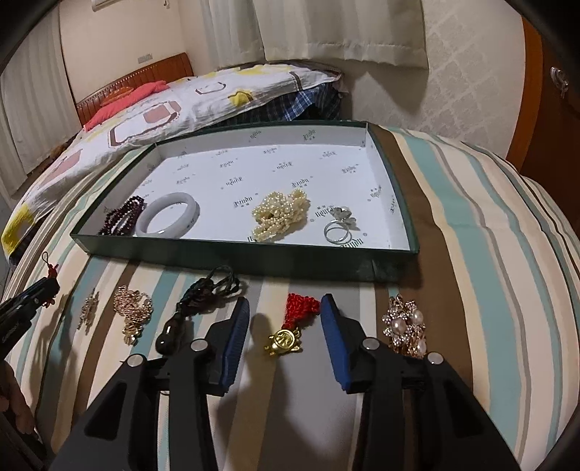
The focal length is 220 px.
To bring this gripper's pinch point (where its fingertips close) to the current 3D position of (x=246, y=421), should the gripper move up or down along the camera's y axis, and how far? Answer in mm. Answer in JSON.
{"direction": "down", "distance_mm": 57}

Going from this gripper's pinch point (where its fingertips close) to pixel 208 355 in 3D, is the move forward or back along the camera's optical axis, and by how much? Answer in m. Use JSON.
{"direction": "back", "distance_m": 0.056}

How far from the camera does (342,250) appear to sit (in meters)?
0.115

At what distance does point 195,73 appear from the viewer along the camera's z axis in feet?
5.978

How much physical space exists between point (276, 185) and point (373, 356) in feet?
0.611

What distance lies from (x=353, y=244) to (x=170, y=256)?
0.138 meters

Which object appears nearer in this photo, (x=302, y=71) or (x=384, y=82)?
(x=384, y=82)

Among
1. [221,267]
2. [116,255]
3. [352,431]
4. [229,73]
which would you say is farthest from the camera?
[229,73]

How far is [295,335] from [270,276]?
0.147 feet

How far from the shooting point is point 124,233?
191 millimetres

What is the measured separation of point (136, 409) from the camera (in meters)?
0.043

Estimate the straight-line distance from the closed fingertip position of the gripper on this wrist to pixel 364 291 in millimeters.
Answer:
53

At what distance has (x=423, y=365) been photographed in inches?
2.49

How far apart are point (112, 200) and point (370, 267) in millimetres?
313

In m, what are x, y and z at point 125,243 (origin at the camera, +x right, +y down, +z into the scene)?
(-0.130, -0.004, 0.149)

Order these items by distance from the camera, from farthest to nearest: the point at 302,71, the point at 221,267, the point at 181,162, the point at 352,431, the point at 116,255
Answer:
the point at 302,71 → the point at 181,162 → the point at 116,255 → the point at 221,267 → the point at 352,431

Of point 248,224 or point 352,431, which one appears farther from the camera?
point 248,224

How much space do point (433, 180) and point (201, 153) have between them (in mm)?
317

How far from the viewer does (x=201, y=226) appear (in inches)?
7.55

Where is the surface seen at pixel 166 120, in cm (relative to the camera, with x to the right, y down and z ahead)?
(-36.9, -40.6, 54.5)

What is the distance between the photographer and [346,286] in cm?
13.9

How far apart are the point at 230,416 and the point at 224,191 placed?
0.661 feet

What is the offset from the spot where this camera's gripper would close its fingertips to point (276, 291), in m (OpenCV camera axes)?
(-0.006, -0.009, 0.015)

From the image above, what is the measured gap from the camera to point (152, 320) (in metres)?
0.136

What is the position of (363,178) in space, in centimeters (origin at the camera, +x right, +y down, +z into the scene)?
(8.4, -7.3, 21.4)

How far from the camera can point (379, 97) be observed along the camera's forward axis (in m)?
0.664
